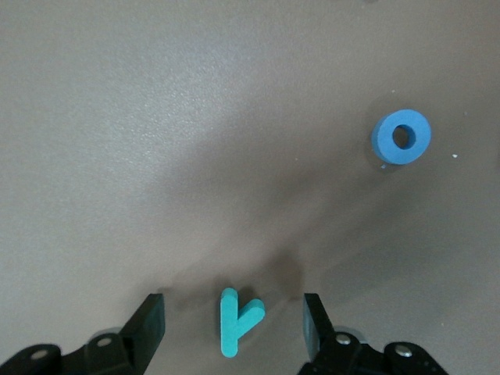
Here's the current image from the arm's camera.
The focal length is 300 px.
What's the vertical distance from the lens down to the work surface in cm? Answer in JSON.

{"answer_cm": 14.6}

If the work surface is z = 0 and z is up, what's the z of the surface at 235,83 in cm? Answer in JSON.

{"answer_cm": 0.0}

